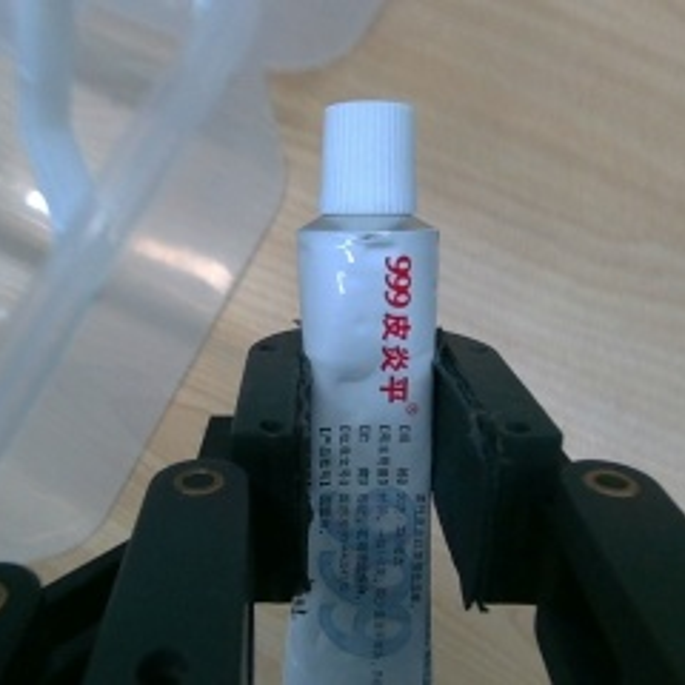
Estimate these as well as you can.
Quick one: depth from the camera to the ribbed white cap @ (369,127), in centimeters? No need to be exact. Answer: I'd say 9 centimeters.
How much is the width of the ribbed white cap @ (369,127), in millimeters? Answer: 14 millimeters or so.
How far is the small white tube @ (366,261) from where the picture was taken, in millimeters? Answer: 89 millimeters.
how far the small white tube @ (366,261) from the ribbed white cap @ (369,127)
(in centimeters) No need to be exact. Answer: Estimated: 2 centimeters.
